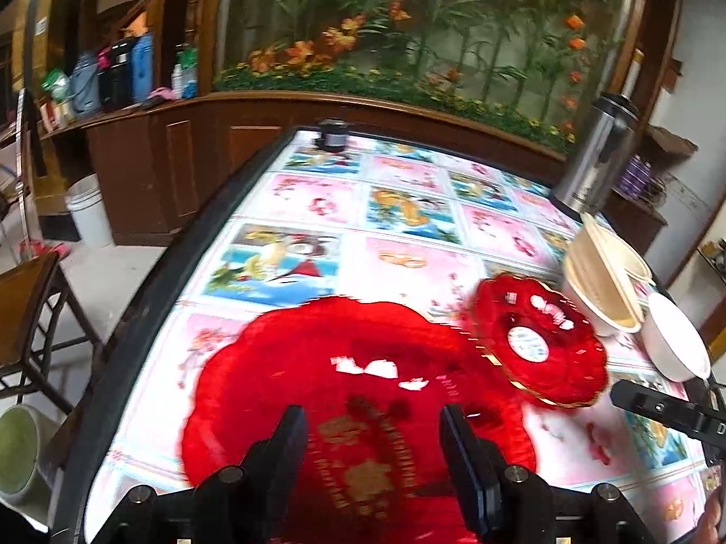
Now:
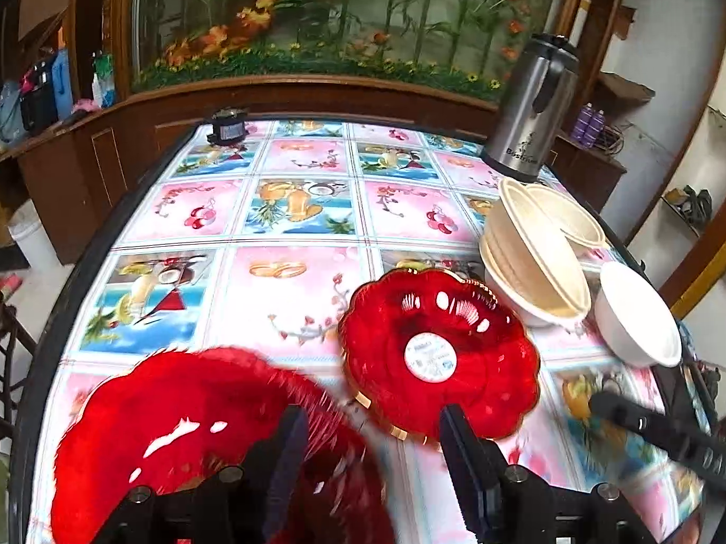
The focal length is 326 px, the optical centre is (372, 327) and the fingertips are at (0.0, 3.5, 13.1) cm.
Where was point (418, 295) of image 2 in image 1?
[519, 296]
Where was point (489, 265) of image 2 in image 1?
[571, 280]
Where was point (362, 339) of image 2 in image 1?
[483, 322]
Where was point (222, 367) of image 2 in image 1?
[391, 317]
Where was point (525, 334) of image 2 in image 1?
[596, 337]
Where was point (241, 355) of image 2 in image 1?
[407, 311]
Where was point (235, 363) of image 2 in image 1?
[404, 316]
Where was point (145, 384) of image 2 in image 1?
[314, 320]
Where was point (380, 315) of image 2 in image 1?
[494, 306]
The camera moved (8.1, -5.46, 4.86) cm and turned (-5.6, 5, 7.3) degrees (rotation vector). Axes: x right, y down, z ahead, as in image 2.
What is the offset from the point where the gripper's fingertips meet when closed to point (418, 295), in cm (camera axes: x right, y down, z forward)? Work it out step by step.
Same point in image 1: (519, 296)
Lens distortion: too large to triangulate
Estimated depth ~ 28.2 cm
Right of the camera = (x - centre x) * depth / focal length = (418 - 372) * 28.2 / 326 = 4.0 cm
Down from the camera = (y - centre y) * depth / focal length = (295 - 327) * 28.2 / 326 = -2.8 cm
From the fingertips = (right, down, depth) - fingertips = (4.0, -2.8, 28.2) - (0.0, 3.5, 13.1) = (4.0, -6.3, 15.1) cm
Would closing now pinch that exact spot? no
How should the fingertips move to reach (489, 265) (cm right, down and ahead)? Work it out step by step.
Same point in image 1: (571, 280)
Lens distortion: too large to triangulate
Estimated depth ~ 27.5 cm
Right of the camera ~ 10.5 cm
Down from the camera ~ -5.5 cm
From the fingertips = (right, down, depth) - fingertips = (10.5, -5.5, 27.5) - (0.0, 3.5, 13.1) = (10.5, -9.0, 14.4) cm
Would closing now pinch that exact spot? no
